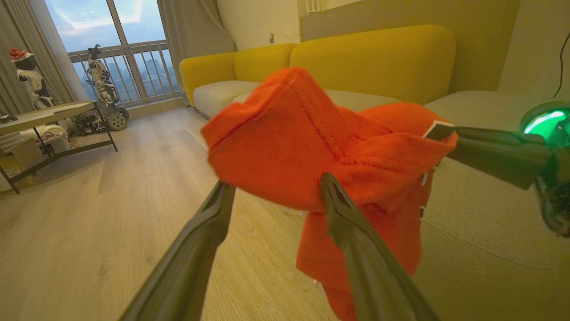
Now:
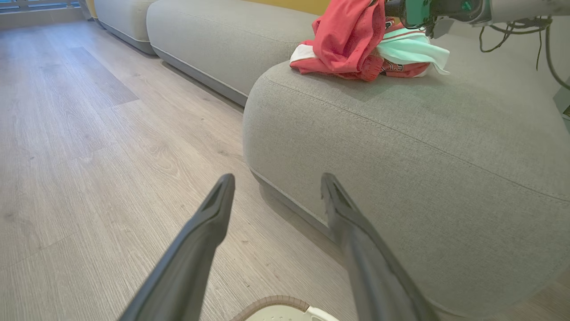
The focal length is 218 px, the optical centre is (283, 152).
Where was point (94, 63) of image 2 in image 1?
[194, 143]
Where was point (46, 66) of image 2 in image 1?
[163, 147]
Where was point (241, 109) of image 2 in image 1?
hidden
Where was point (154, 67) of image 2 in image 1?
hidden
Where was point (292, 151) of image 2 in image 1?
hidden
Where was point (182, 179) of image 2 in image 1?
[258, 236]
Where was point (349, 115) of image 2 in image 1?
hidden
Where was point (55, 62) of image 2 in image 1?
[169, 143]
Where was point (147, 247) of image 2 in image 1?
[235, 288]
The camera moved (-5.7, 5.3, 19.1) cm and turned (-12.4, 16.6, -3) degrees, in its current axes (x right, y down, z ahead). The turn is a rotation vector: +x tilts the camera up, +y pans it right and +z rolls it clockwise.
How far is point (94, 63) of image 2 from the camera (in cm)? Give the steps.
Match in image 1: (194, 143)
Lens distortion: too large to triangulate
Estimated depth ≈ 131.9 cm
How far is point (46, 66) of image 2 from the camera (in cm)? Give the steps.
Match in image 1: (163, 147)
Lens distortion: too large to triangulate
Estimated depth ≈ 124.9 cm
